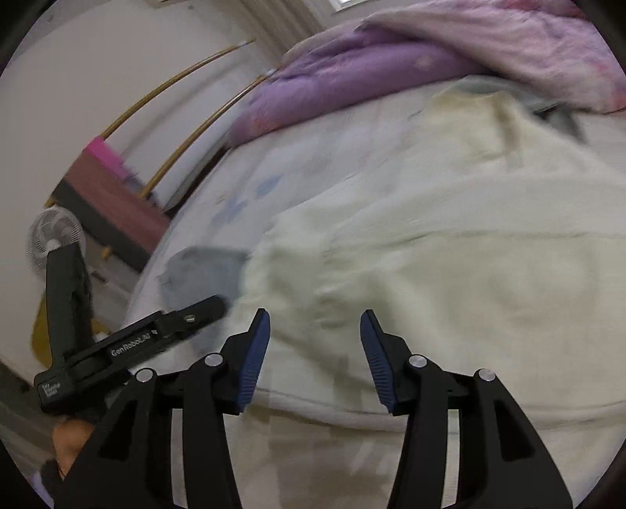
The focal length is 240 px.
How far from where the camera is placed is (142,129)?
1231 millimetres

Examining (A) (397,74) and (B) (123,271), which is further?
(B) (123,271)

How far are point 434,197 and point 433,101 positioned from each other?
0.165 m

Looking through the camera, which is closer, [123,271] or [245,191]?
[245,191]

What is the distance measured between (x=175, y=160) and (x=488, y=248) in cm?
154.0

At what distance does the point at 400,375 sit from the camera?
7.4 cm

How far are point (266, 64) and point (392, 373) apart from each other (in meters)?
3.315

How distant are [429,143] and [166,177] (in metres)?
1.696

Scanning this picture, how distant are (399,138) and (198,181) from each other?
4.583ft

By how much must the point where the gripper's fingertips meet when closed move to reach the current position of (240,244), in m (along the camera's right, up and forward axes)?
(-0.121, 0.052, 0.264)

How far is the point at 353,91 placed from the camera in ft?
1.564

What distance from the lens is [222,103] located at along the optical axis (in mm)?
1813

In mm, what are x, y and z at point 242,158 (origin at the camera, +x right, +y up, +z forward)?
(-208, 285, 665)

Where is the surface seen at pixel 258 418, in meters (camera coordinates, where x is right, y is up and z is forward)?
(-0.055, -0.170, 0.202)

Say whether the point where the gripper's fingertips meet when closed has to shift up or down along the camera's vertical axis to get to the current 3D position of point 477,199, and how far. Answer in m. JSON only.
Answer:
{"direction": "up", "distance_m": 0.084}

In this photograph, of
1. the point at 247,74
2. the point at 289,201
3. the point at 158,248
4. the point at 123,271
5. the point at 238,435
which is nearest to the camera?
the point at 238,435

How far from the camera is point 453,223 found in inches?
6.98

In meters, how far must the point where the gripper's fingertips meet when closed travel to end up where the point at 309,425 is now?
0.125

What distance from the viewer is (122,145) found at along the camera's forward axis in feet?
3.679

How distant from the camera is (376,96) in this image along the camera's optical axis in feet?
1.541

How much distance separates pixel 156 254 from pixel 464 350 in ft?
2.344

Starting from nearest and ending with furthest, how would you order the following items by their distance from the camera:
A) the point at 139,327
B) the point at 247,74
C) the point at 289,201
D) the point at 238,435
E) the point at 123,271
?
the point at 139,327, the point at 238,435, the point at 289,201, the point at 123,271, the point at 247,74

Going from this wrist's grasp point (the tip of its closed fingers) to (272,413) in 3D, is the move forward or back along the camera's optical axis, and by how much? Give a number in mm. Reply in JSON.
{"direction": "forward", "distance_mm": 70}

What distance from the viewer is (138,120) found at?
3.884ft

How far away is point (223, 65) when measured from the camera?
175.0 cm

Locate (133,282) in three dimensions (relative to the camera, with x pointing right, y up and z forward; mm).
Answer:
(-1035, -164, 1114)

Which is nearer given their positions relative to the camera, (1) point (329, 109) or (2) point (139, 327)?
(2) point (139, 327)
